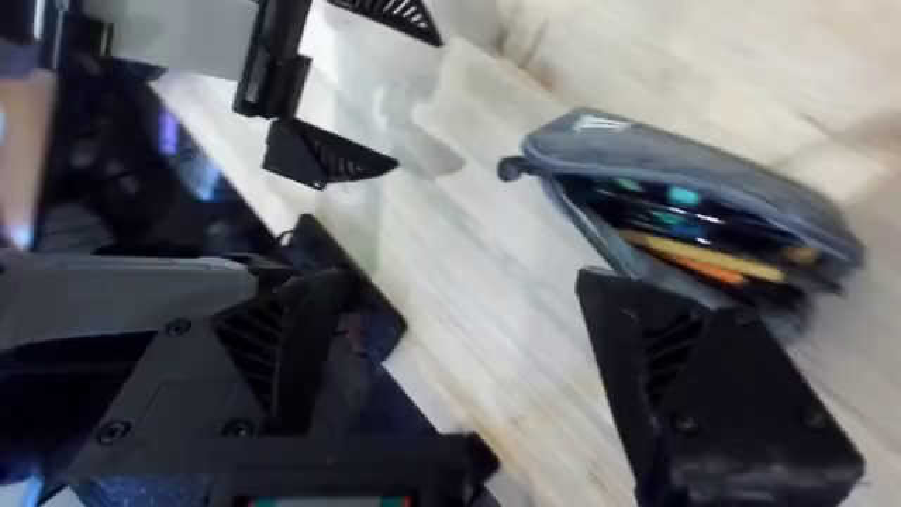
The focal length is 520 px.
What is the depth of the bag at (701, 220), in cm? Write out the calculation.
True span ≈ 22.1 cm
Endpoints: (513, 156), (851, 271)
Span in the image = √((851 − 513)² + (271 − 156)²) = 357 px
Depth = focal length × true span ÷ span in the image = 520 × 22.1 ÷ 357 = 32.2 cm
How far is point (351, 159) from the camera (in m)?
0.417
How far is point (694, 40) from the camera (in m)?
0.376
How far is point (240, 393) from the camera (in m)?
0.117
